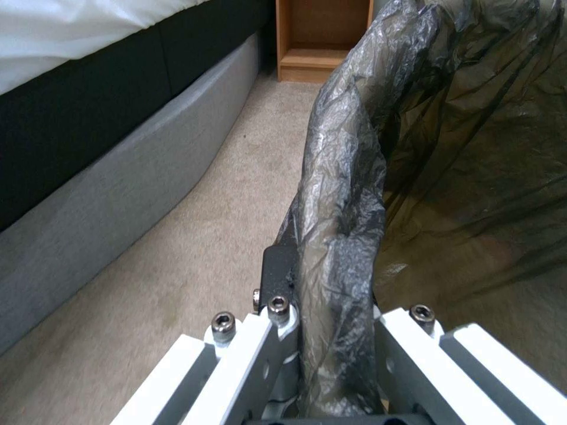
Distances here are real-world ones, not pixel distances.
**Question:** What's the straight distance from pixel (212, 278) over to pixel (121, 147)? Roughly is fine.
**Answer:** 27 centimetres.

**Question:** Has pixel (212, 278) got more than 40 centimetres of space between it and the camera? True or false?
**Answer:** True.

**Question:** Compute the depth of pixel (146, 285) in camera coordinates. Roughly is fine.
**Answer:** 59 centimetres.

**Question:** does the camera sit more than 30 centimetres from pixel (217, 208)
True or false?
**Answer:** True.

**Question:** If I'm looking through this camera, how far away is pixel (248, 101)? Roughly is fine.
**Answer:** 116 centimetres.

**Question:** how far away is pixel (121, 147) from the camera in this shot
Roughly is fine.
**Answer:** 58 centimetres.

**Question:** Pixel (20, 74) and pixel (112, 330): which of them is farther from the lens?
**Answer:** Pixel (112, 330).

